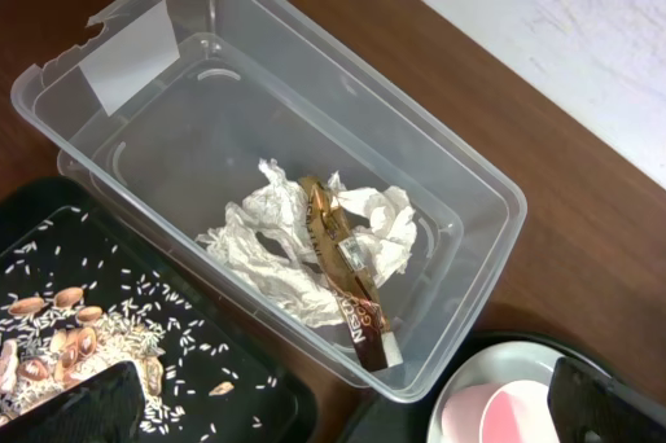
How far left/right must the TCP travel to sit in line with the black tray near (51, 214)?
[A] 9.2 in to the right [B] 9.2 in to the left
-> B
Measured only along the gripper's pointing direction, how far away from the fingertips is the black tray near (51, 214)?
[A] 2.9 in [B] 9.0 in [C] 5.1 in
-> B
